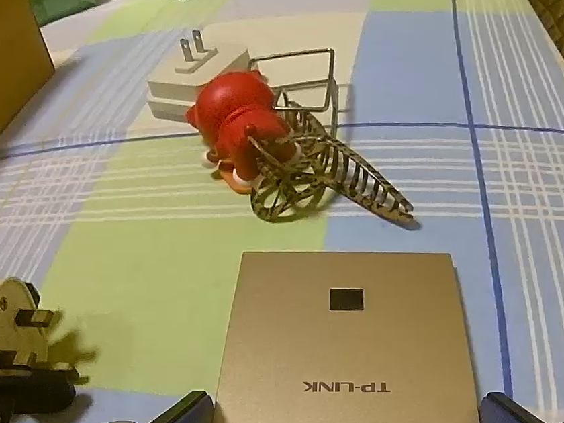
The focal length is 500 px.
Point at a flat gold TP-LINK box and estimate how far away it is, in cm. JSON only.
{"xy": [350, 346], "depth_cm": 15.8}
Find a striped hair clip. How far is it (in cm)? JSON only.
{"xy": [336, 178], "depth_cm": 24.2}
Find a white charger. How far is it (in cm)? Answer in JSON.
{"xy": [195, 77], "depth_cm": 28.7}
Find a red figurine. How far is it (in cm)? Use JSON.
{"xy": [236, 124], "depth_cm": 24.2}
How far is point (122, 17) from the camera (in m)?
0.452
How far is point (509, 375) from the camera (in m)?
0.181
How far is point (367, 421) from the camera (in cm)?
14.0
